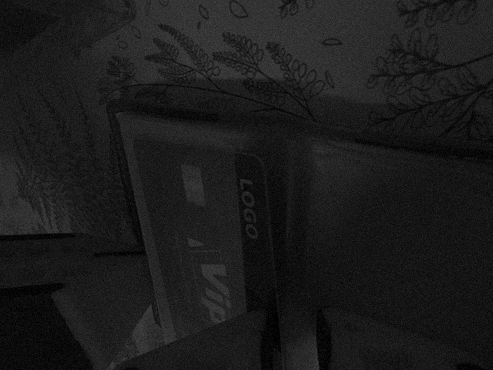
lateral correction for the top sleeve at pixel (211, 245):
left
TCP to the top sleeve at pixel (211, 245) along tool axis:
16 mm
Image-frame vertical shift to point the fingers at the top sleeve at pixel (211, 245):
up
